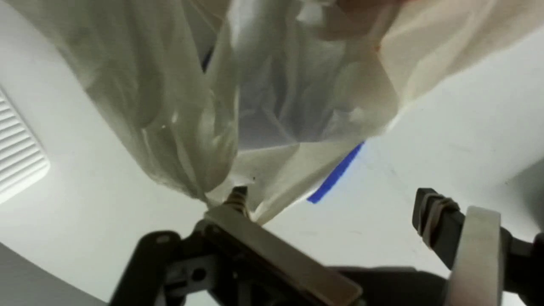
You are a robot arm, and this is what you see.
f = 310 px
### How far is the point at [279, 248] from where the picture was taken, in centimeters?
9.2 centimeters, roughly.

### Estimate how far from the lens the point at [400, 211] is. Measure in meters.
Depth: 0.232 meters.

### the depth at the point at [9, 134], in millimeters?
245 millimeters.

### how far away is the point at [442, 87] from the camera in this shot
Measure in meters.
Roughly 0.192 meters.

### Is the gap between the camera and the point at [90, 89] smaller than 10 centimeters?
nope

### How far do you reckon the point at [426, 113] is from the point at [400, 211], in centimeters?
Around 7.6 centimeters, point to point.

